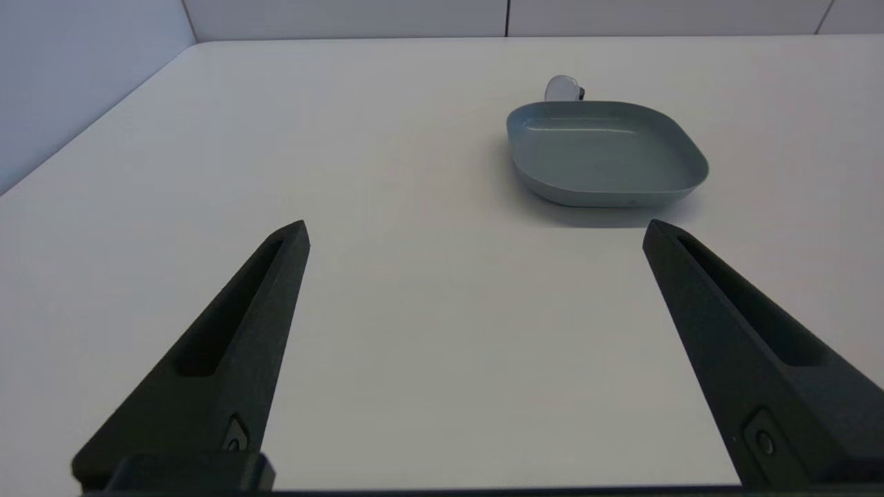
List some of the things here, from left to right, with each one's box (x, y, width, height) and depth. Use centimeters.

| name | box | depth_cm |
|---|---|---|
| gray plastic tray | [507, 101, 202, 106] | 34.6 |
| small white object | [544, 75, 39, 26] | 40.7 |

